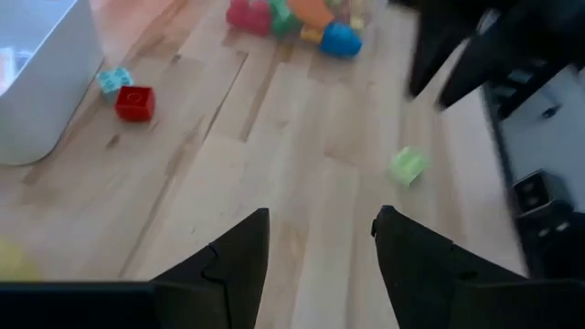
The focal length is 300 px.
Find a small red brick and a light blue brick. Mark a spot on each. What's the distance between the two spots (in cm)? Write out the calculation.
Small red brick: at (134, 101), depth: about 30.9 cm
Light blue brick: at (116, 78), depth: about 32.3 cm
Offset in the image plane: about 4.1 cm
Depth offset = 32.3 - 30.9 = 1.4 cm
Total distance = sqrt(offset in the image plane^2 + depth offset^2) = sqrt(4.1^2 + 1.4^2) = 4.3 cm
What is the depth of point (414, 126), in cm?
39.8
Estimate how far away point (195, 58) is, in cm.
39.2
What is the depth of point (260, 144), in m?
0.334
